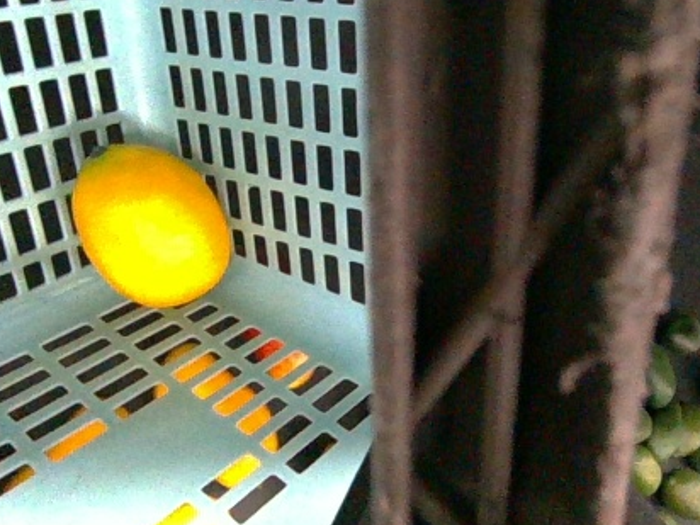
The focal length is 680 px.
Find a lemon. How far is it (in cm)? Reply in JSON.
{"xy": [152, 226], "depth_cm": 28.1}
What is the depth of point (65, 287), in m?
0.317
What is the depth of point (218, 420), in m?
0.261
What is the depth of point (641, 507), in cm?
6.9
